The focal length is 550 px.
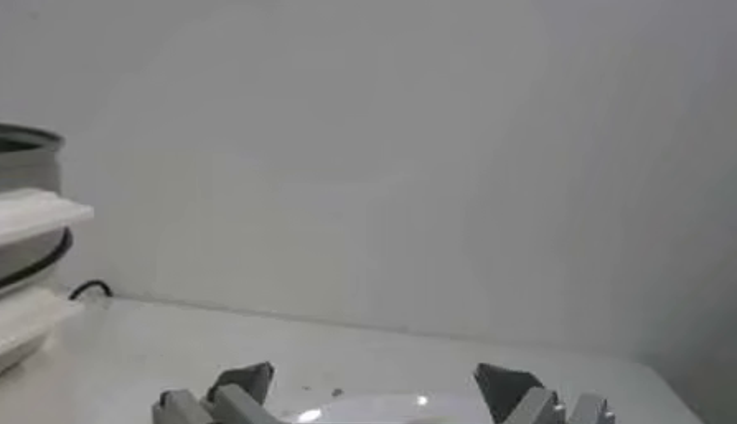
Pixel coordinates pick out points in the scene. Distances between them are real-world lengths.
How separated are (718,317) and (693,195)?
145 mm

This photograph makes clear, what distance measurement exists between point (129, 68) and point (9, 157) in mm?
360

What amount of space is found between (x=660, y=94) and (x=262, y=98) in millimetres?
414

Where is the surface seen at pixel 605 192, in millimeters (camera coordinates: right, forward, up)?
(253, 595, 20)

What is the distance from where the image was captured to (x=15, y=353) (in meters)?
0.316

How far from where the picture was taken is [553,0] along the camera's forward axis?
1.846ft

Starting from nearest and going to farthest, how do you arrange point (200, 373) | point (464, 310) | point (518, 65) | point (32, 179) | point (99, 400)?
1. point (32, 179)
2. point (99, 400)
3. point (200, 373)
4. point (518, 65)
5. point (464, 310)

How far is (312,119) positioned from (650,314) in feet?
1.435

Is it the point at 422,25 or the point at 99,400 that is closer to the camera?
the point at 99,400

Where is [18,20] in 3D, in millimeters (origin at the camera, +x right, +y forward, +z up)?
(-400, 623, 218)

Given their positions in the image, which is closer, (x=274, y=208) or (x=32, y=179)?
(x=32, y=179)

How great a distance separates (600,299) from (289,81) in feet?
1.390

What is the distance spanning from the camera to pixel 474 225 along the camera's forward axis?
0.615 m

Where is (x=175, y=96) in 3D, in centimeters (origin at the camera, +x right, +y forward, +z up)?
(-21.9, 62.1, 13.0)

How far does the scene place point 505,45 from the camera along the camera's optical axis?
0.575m

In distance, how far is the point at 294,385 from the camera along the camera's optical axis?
19.60 inches

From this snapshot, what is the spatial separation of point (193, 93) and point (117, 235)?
200 millimetres

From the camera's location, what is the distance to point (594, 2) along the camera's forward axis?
1.834 ft

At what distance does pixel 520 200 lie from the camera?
60.5 centimetres

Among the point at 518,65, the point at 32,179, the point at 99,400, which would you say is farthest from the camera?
the point at 518,65

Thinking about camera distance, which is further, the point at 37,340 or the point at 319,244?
the point at 319,244

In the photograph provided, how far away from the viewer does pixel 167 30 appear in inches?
23.92

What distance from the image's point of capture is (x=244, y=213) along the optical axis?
638 millimetres
